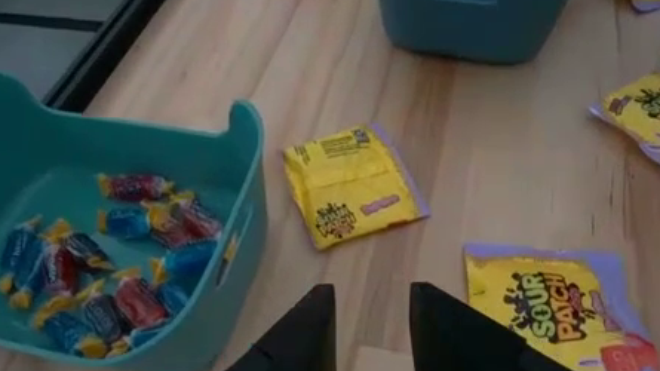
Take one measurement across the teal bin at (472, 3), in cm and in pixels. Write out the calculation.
True size ~ 11.9 cm
Edge pixels: (381, 7), (562, 7)
Size in the image = 562 - 381 = 181 px
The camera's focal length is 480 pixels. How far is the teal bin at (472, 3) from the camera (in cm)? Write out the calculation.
Distance from the camera = focal length * true size / size in the image = 480 * 11.9 / 181 = 31.6 cm
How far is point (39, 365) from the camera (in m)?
0.262
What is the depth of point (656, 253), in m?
0.259
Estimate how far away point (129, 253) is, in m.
0.289
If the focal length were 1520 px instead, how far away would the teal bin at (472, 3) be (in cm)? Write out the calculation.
Distance from the camera = focal length * true size / size in the image = 1520 * 11.9 / 181 = 99.9 cm
